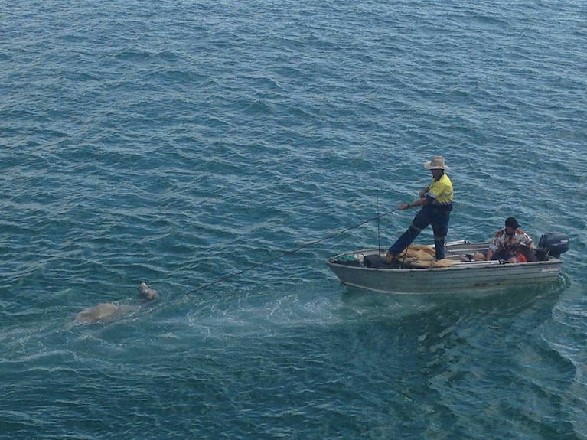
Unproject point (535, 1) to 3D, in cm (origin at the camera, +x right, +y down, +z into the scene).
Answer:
(1371, -1241, 4963)

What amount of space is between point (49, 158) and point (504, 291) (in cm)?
1711

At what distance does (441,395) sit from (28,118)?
21.6 m

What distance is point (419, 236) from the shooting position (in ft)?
93.2

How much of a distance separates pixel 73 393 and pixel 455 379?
933 cm

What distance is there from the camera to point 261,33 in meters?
44.4

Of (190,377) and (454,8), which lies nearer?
(190,377)

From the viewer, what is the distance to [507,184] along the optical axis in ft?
103

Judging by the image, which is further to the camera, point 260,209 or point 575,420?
point 260,209

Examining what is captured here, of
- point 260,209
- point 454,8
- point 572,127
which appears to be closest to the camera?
point 260,209

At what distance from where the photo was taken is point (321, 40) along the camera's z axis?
1714 inches

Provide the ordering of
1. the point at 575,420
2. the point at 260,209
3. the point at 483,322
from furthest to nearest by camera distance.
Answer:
the point at 260,209 > the point at 483,322 > the point at 575,420

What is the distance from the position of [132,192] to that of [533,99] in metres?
18.2

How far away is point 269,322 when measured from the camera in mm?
23687

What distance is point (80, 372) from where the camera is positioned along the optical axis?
21482mm

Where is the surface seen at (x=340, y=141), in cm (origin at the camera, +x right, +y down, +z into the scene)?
(181, -303, 3394)

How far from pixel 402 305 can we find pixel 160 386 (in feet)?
25.0

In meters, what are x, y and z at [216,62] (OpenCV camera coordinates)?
(-3.57, -7.35, 40.78)

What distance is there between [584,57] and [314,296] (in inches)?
954

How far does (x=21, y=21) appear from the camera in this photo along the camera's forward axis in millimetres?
45338

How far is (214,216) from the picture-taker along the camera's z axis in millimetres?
28921

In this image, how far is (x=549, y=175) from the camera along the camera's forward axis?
32.0 meters

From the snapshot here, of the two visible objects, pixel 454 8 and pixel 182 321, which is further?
pixel 454 8
